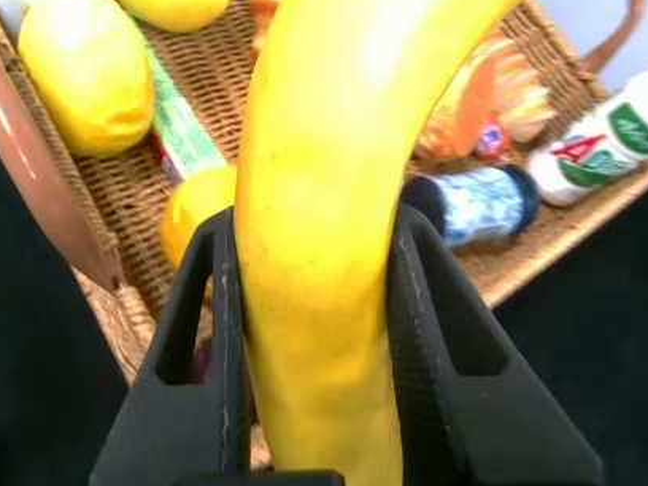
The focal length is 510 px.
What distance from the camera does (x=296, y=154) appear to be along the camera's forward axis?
0.091m

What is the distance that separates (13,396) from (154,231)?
10.5 cm

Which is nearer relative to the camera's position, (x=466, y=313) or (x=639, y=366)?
(x=466, y=313)

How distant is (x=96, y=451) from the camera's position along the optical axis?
22.4cm

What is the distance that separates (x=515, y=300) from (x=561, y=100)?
0.170m

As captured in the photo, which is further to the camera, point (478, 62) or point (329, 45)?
point (478, 62)

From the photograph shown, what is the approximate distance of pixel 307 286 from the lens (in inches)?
3.90

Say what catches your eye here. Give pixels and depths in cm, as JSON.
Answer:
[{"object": "banana", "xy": [339, 226], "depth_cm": 9.5}]

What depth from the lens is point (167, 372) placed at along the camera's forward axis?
0.082 m

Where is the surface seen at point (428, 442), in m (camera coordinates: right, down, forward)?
(0.016, 0.031, 0.082)

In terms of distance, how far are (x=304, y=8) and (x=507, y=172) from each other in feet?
0.933

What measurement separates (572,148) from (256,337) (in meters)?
0.350

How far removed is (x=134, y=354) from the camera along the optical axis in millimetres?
227

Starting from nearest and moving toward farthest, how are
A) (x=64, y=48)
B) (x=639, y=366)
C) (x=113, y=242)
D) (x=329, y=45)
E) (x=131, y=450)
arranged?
(x=131, y=450) < (x=329, y=45) < (x=113, y=242) < (x=64, y=48) < (x=639, y=366)

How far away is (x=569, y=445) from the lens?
0.071m

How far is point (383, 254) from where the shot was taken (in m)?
0.105

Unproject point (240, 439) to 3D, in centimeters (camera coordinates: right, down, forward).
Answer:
(-1.2, 2.8, 7.3)

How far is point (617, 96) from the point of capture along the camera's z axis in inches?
14.50
